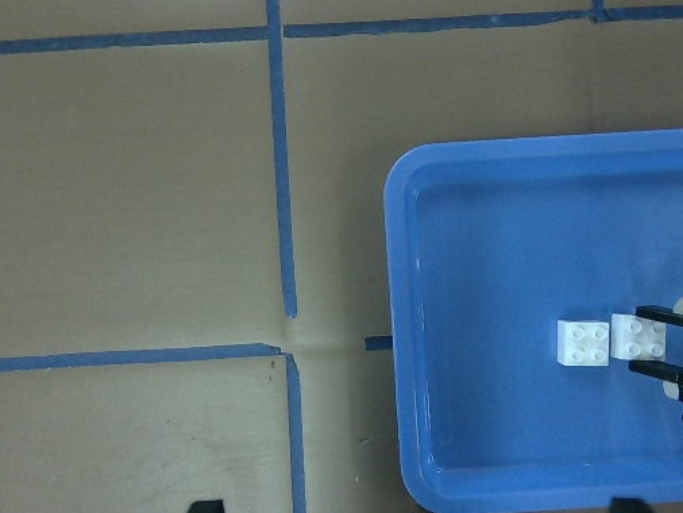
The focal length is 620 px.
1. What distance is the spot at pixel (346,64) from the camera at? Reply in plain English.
About 48.1 centimeters.
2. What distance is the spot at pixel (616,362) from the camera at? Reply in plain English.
About 46.3 centimeters.
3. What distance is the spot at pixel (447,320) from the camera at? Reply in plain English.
About 47.0 centimeters.
